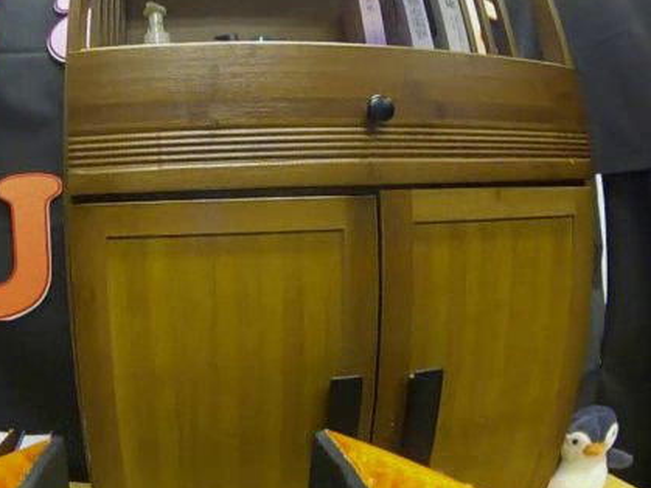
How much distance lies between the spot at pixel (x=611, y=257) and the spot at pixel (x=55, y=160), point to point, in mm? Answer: about 1254 mm
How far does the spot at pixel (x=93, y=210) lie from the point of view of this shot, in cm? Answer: about 36.7 cm
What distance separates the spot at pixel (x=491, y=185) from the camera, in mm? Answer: about 473 mm
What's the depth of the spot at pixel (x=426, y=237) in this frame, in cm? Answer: about 45.4 cm
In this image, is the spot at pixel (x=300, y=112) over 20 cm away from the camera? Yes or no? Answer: yes
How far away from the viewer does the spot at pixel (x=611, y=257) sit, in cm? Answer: about 110.0 cm
